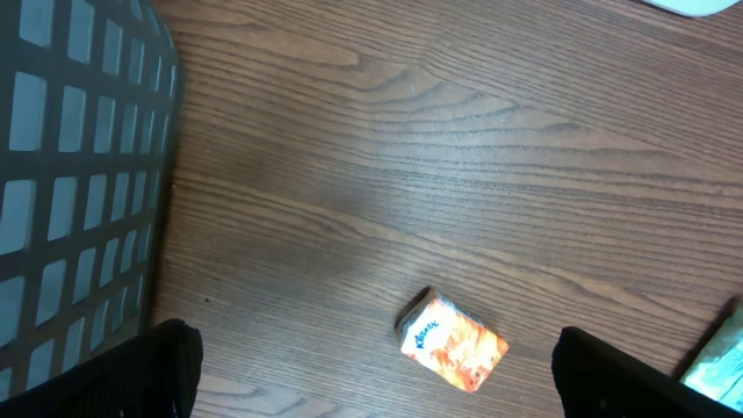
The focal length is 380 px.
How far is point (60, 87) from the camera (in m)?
0.142
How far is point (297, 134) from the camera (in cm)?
29.6
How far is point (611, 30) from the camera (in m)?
0.300
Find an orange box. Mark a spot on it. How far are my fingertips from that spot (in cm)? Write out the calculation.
Where the fingertips would meet: at (370, 343), depth: about 9.5 cm
Orange box: at (447, 340), depth: about 29.4 cm
Ahead = object depth - fingertip depth = 29.4 - 9.5 = 19.9 cm
Right of the fingertips: about 5.8 cm
Down from the fingertips: about 6.8 cm
Distance = sqrt(ahead^2 + right^2 + down^2) = sqrt(19.9^2 + 5.8^2 + 6.8^2) = 21.8 cm
